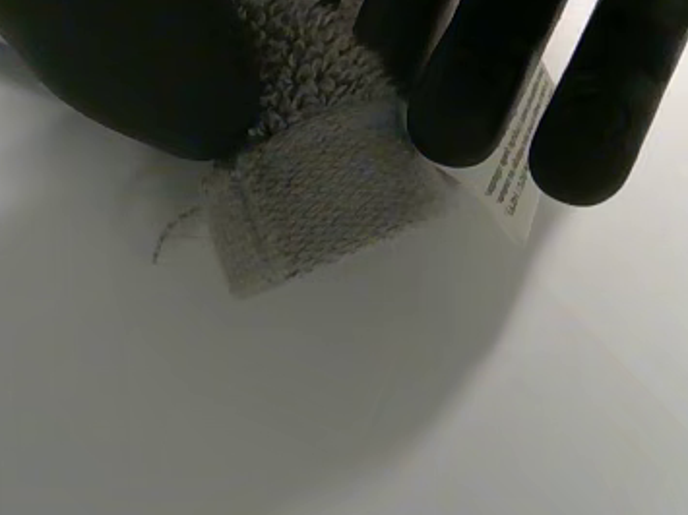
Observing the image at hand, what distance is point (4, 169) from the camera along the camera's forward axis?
0.124 m

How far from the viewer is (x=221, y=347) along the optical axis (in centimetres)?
12.7

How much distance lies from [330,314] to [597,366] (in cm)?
5.9

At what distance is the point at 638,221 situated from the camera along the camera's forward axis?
0.179 metres

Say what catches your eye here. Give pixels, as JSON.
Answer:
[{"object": "label", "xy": [512, 177]}]

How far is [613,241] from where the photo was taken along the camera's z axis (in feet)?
0.566

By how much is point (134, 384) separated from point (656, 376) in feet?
0.346

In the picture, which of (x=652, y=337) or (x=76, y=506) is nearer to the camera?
(x=76, y=506)

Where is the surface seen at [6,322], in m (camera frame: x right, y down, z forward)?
(-0.050, 0.010, 0.115)

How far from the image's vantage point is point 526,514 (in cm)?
13.6

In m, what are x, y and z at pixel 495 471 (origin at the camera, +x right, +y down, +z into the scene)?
(0.026, 0.037, 0.137)

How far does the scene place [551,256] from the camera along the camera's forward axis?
16.1cm

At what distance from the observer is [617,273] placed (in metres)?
0.169

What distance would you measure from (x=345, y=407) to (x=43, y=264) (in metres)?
0.054

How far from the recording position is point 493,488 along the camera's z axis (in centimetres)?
13.6
